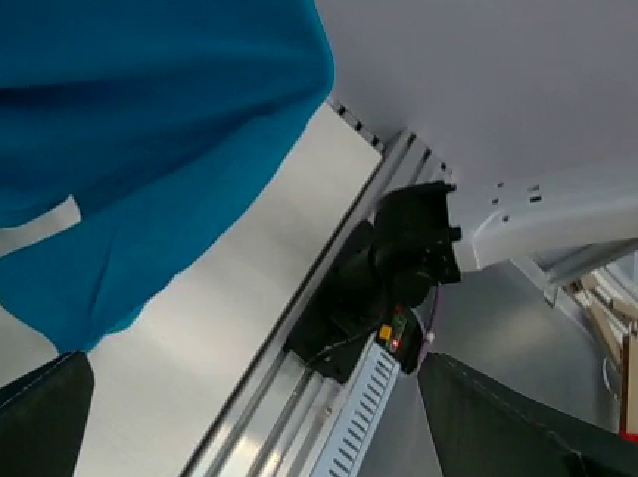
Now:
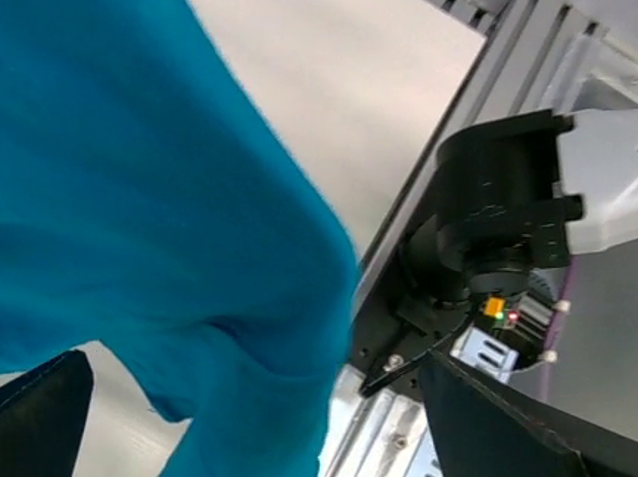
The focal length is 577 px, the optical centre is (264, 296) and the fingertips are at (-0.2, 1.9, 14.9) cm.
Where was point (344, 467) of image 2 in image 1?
[287, 426]
